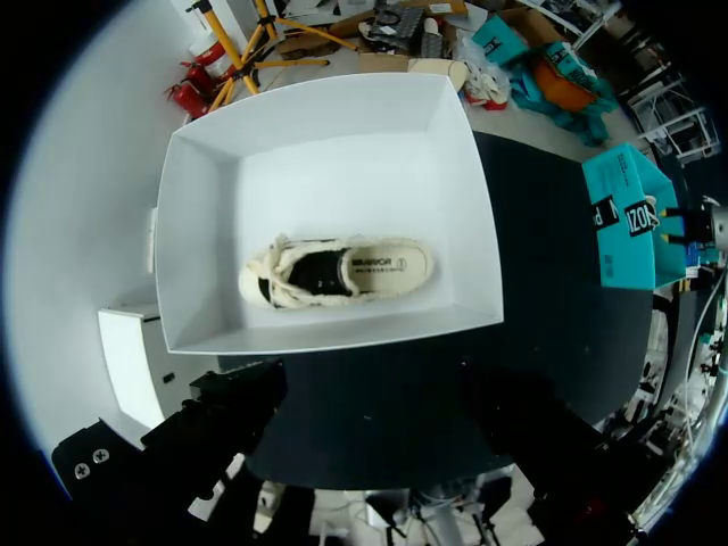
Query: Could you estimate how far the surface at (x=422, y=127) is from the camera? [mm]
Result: 330
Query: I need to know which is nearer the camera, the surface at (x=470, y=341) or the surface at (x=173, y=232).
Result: surface at (x=173, y=232)
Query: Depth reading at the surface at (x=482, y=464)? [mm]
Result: 347
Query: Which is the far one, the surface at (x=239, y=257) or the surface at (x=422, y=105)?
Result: surface at (x=239, y=257)
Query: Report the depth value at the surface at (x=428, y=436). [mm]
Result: 346
